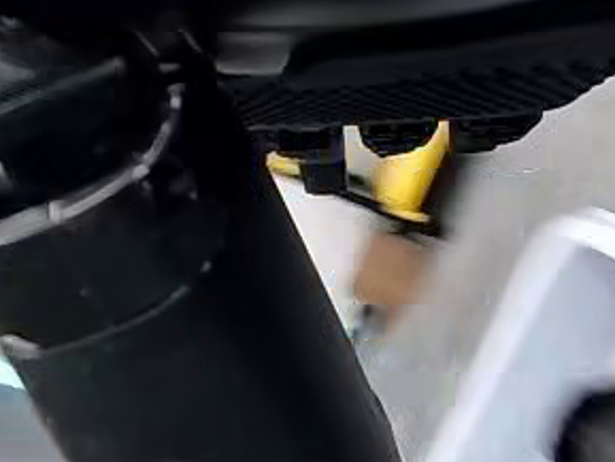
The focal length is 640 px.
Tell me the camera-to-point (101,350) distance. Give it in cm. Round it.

6

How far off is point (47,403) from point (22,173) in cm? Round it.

2

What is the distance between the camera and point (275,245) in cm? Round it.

7

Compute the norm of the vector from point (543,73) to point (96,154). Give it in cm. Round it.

4

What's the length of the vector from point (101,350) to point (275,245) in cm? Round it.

2

